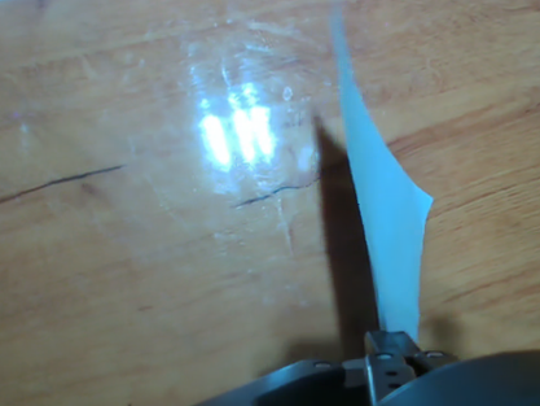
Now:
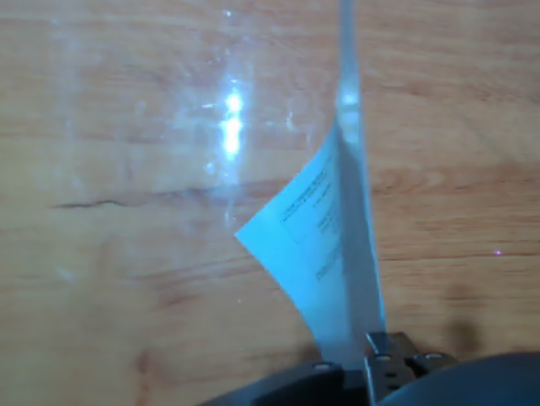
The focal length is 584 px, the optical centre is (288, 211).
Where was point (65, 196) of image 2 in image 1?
[241, 194]
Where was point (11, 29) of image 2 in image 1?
[149, 51]
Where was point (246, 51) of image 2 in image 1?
[371, 12]
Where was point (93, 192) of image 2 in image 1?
[266, 183]
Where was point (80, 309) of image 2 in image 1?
[284, 294]
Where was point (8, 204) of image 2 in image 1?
[192, 215]
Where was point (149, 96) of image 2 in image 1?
[293, 80]
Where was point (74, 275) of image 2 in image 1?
[269, 264]
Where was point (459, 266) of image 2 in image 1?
out of view
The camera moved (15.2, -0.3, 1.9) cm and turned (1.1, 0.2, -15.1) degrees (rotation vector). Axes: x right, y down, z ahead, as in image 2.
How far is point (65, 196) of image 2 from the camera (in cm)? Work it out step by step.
In image 1: (241, 194)
Lens distortion: small
Corrected for the turn = (241, 194) rotated by (-1.1, -0.2, 15.1) degrees = (244, 193)
Shift in x = 244 - 65 = 179 px
Pixels from centre = 244 - 288 = -44 px
Depth = (focal length * move right - pixels from centre * move ahead) / shift = (584 * 15.2 - (-44) * 1.9) / 179 = (8876.8 - (-83.6)) / 179 = 8960.4 / 179 = 50.1 cm
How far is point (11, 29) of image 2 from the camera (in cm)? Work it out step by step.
In image 1: (149, 51)
Lens distortion: small
Corrected for the turn = (149, 51) rotated by (-1.1, -0.2, 15.1) degrees = (192, 32)
Shift in x = 192 - 11 = 181 px
Pixels from centre = 192 - 288 = -96 px
Depth = (focal length * move right - pixels from centre * move ahead) / shift = (584 * 15.2 - (-96) * 1.9) / 181 = (8876.8 - (-182.4)) / 181 = 9059.2 / 181 = 50.1 cm
